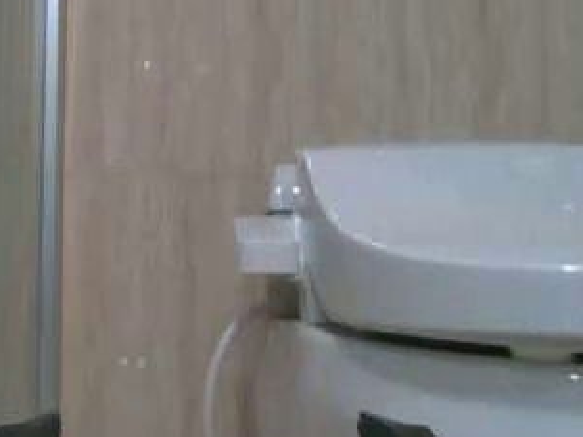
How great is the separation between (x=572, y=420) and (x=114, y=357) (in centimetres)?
80.5

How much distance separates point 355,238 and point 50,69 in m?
0.726

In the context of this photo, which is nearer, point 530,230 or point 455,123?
point 530,230

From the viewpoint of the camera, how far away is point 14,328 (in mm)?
1059

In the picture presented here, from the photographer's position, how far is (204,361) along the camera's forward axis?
111.2 cm

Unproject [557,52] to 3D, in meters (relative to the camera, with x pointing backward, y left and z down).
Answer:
(-1.267, -0.483, -0.232)

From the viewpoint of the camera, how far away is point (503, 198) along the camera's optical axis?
2.240ft

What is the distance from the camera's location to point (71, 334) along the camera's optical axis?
3.554 ft

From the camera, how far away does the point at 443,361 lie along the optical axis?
536mm

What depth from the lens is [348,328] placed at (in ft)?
2.155

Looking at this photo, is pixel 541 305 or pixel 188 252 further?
pixel 188 252

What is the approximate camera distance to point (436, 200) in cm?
69.2

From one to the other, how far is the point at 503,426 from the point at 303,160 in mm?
425

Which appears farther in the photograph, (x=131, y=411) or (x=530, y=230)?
(x=131, y=411)

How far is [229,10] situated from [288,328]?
1.866 feet

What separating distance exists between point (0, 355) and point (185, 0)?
60.0cm

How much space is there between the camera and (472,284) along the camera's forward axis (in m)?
0.506

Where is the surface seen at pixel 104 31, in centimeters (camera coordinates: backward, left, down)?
(-113.1, 35.3, -26.6)

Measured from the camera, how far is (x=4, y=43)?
110.2 cm

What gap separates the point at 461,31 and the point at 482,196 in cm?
60.7

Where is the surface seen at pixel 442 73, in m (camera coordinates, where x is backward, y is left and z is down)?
(-1.228, -0.271, -0.203)
